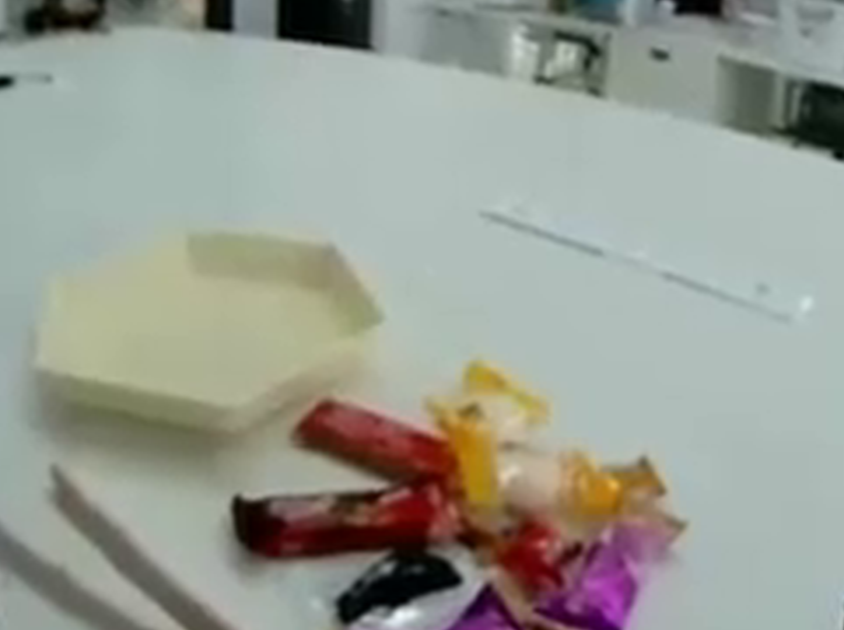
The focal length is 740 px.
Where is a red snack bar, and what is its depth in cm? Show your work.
Location: (306, 523)
Edge pixels: (236, 530), (453, 513)
Size in the image = sqrt((453 - 236)**2 + (530 - 513)**2) = 218 px
True size ~ 9.3 cm
Depth = focal length * true size / size in the image = 740 * 9.3 / 218 = 31.6 cm
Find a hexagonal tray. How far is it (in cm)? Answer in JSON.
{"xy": [197, 330], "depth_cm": 45.3}
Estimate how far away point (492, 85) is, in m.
1.240
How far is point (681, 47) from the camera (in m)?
2.334
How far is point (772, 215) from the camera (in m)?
0.732
